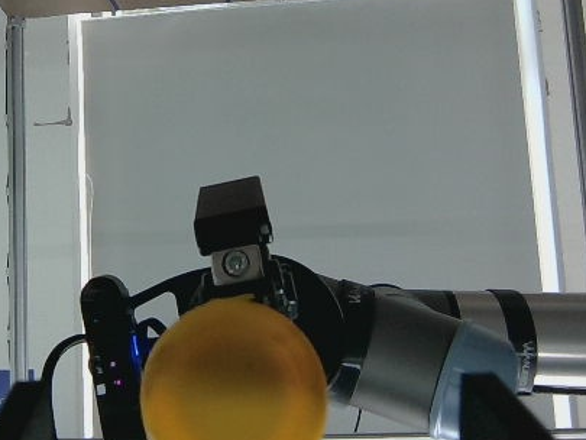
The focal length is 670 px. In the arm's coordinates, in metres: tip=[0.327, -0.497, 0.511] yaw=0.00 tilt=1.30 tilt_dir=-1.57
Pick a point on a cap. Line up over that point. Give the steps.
Cap: at (235, 398)
Spot straight below the gripper: above the picture
Gap right in the picture ≈ -0.001 m
Gap up in the picture ≈ -0.078 m
Picture right, in the arm's axes = (cos(yaw), sin(yaw)) = (cos(0.00), sin(0.00)) = (1.000, 0.000)
Picture up, in the arm's axes = (-sin(yaw), cos(yaw)) = (0.000, 1.000)
Move = gap right × picture right + gap up × picture up = -0.001 × (1.000, 0.000) + (-0.078) × (0.000, 1.000) = (-0.001, -0.078) m
Goal = tip + move = (0.327, -0.497) + (-0.001, -0.078) = (0.326, -0.575) m
Distance to move = √((-0.001)² + (-0.078)²) = 0.078 m
Lined up before the move (within 0.02 m)? 0.078 ≥ 0.02, so no
